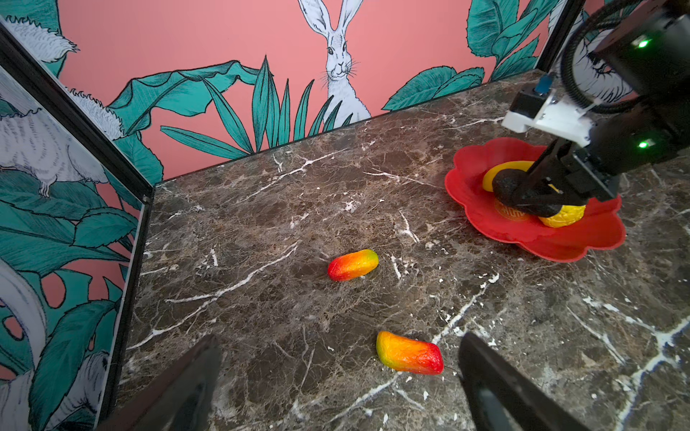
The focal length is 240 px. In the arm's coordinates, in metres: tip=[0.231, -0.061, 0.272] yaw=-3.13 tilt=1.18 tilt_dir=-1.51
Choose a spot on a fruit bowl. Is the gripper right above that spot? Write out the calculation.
Fruit bowl: at (559, 244)
Going straight down, the gripper lands at: (358, 404)
Offset right in the picture ≈ 0.319 m
Offset up in the picture ≈ 0.177 m
Picture right, in the arm's axes = (cos(yaw), sin(yaw)) = (cos(-3.13), sin(-3.13)) = (-1.000, -0.012)
Picture up, in the arm's axes = (-sin(yaw), cos(yaw)) = (0.012, -1.000)
Move = offset right × picture right + offset up × picture up = 0.319 × (-1.000, -0.012) + 0.177 × (0.012, -1.000) = (-0.317, -0.181) m
Goal = tip + move = (0.231, -0.061) + (-0.317, -0.181) = (-0.086, -0.242) m
Length of the move = √((-0.317)² + (-0.181)²) = 0.365 m
Lined up (within 0.02 m)? 0.365 ≥ 0.02, so no
